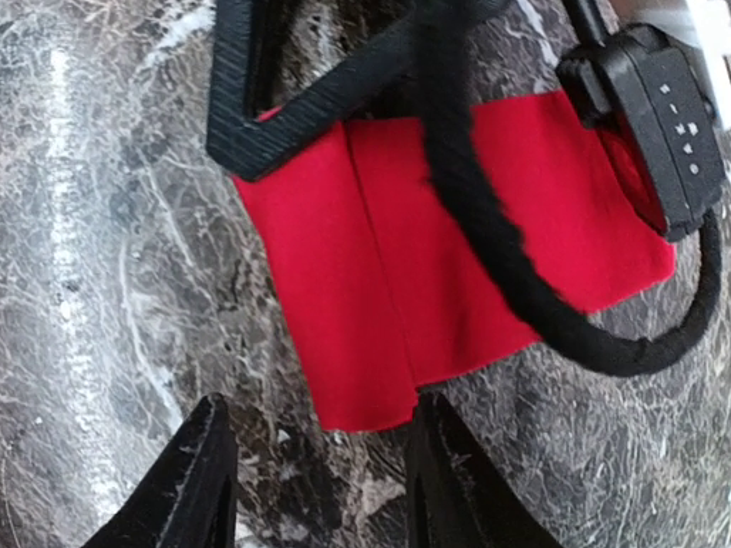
Between the surface at (714, 383) and the surface at (0, 515), the object deeper in the scene is the surface at (714, 383).
Measured in 3D, the distance from the surface at (684, 121) to the surface at (359, 77) is 7.5 cm.
The nearer to the camera, of the surface at (359, 77) and the surface at (627, 288), is the surface at (359, 77).
Comparing how far the surface at (689, 359) and the surface at (684, 342) are from the camera, the nearer is the surface at (684, 342).
